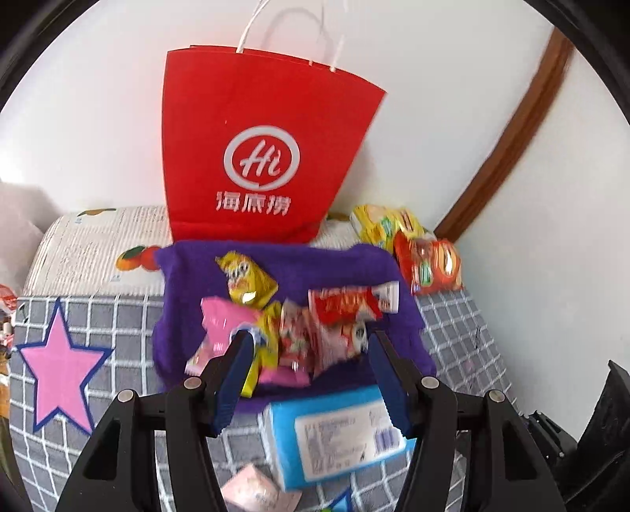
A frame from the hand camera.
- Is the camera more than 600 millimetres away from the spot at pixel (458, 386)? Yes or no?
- no
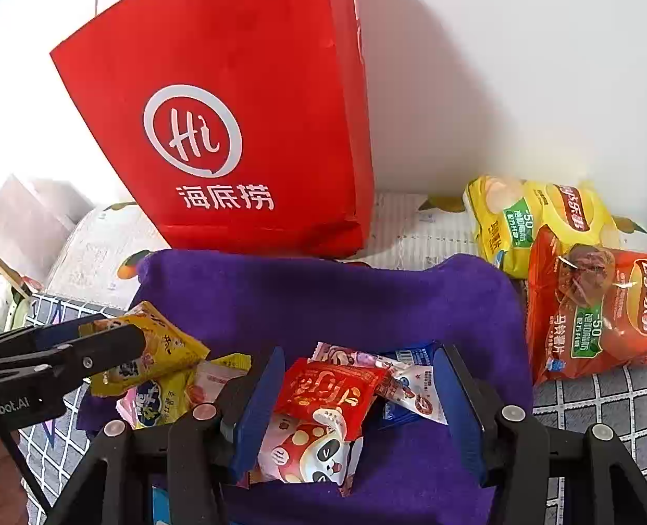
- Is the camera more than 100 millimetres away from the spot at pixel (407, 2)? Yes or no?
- yes
